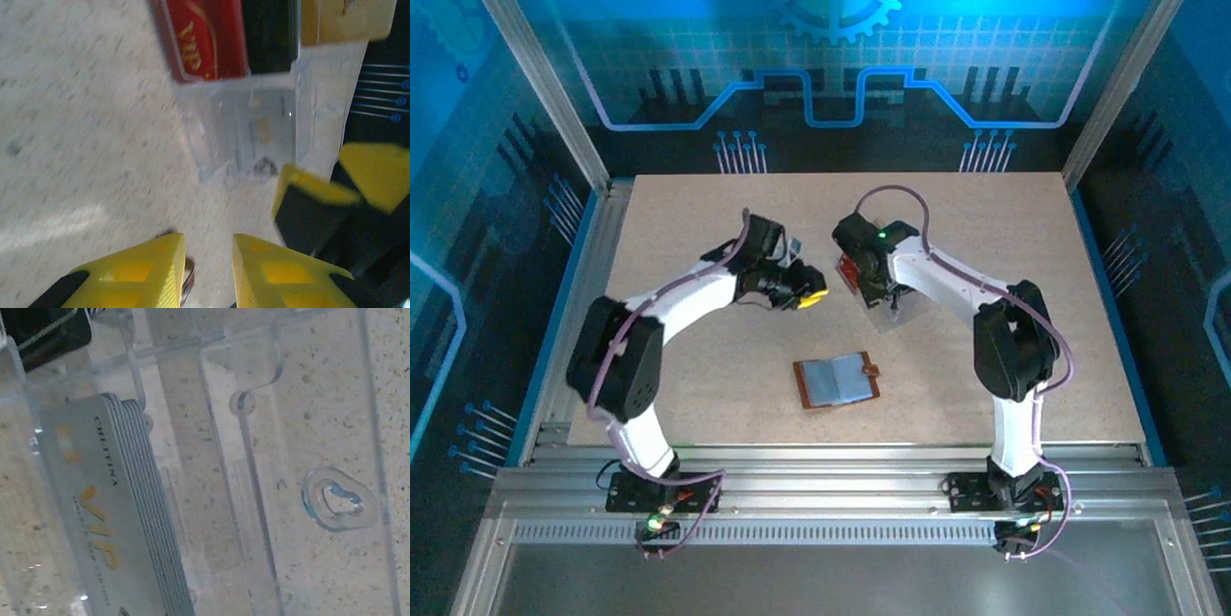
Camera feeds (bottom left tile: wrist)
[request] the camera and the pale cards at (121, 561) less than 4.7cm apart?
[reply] No.
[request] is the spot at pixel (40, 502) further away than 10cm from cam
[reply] Yes.
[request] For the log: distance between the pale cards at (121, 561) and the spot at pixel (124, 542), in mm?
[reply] Around 7mm.
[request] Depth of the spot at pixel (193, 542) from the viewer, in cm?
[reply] Around 19.1cm.
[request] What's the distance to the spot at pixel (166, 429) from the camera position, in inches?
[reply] Around 7.1in.
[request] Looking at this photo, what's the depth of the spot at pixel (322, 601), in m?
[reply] Around 0.225m.
